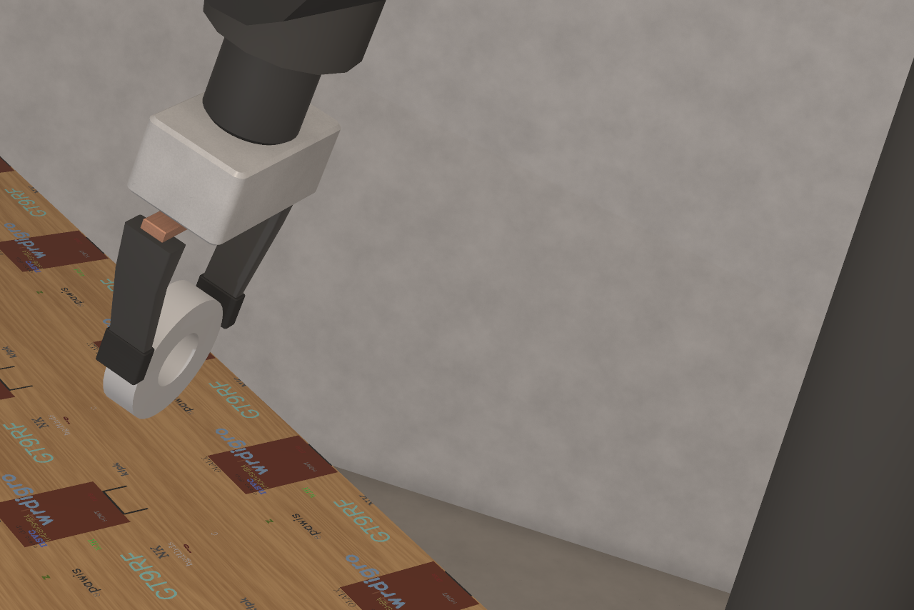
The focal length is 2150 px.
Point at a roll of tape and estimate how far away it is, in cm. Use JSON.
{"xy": [173, 351], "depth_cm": 110.4}
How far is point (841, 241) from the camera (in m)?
2.861
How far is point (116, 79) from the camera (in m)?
3.078
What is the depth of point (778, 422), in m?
2.995
